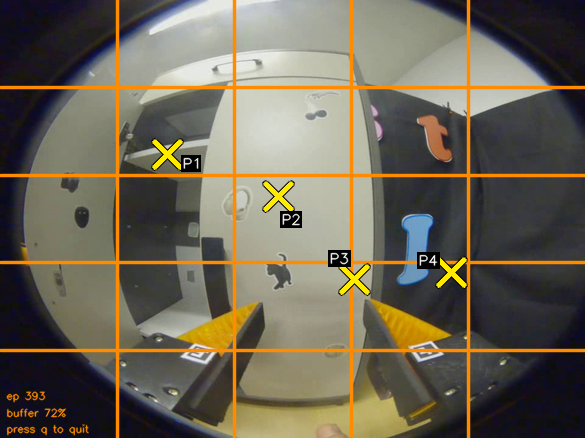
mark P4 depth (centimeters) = 57.9
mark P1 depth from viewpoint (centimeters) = 33.8
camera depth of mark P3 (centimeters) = 25.7
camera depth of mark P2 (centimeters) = 26.2
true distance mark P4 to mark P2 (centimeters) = 79.0
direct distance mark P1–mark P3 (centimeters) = 45.0
